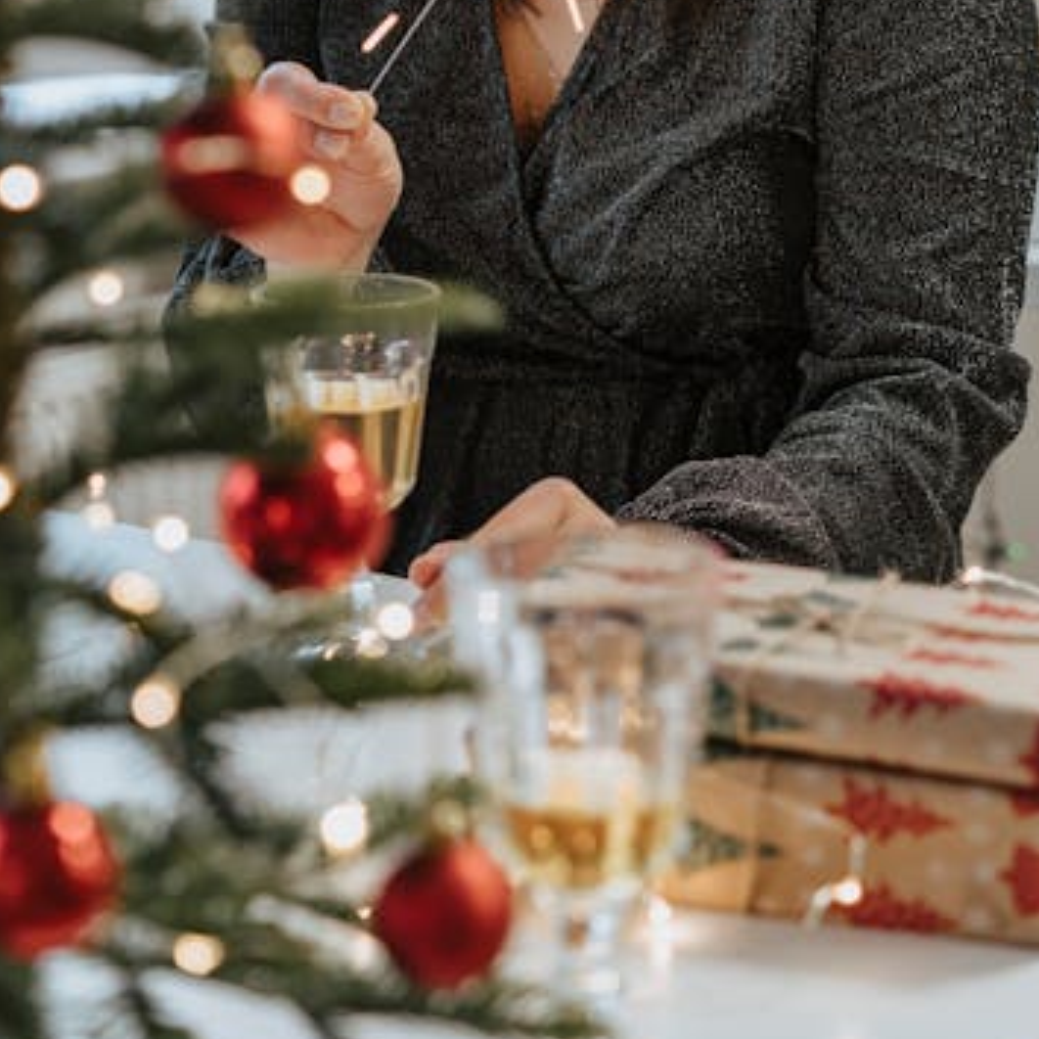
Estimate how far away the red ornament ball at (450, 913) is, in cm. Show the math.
Edges: (441, 835), (441, 990)
True size ≈ 3.3 cm
Size in the image = 990 - 835 = 155 px
Focal length ≈ 4290 px
Distance = focal length · true size / size in the image = 4290 · 3.3 / 155 = 91.3 cm
